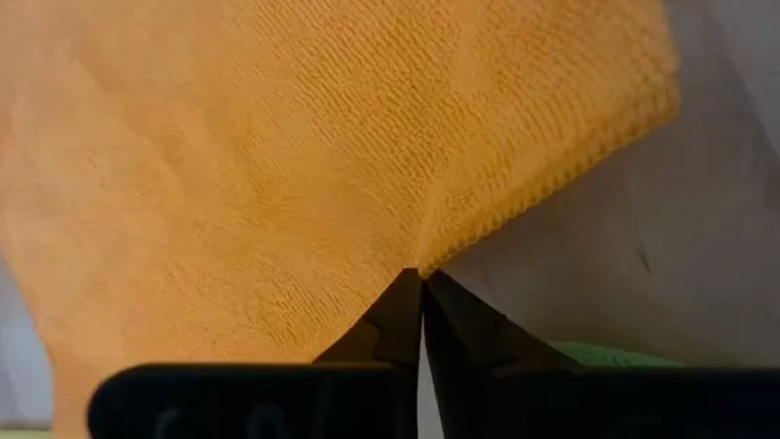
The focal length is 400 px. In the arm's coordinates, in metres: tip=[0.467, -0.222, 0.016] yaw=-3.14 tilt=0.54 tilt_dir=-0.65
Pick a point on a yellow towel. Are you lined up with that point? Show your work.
Yellow towel: pixel (266, 150)
Going straight down, the gripper lands at: (434, 289)
Offset right in the image ≈ -0.057 m
Offset up in the image ≈ 0.043 m
Image right, in the arm's axes = (cos(yaw), sin(yaw)) = (cos(-3.14), sin(-3.14)) = (-1.000, -0.002)
Image up, in the arm's axes = (-sin(yaw), cos(yaw)) = (0.002, -1.000)
Move = offset right × image right + offset up × image up = -0.057 × (-1.000, -0.002) + 0.043 × (0.002, -1.000) = (0.057, -0.043) m
New position = tip + move = (0.467, -0.222) + (0.057, -0.043) = (0.524, -0.265) m
Distance to move = √(0.057² + (-0.043)²) = 0.071 m
Lined up (within 0.02 m)? 0.071 ≥ 0.02, so no
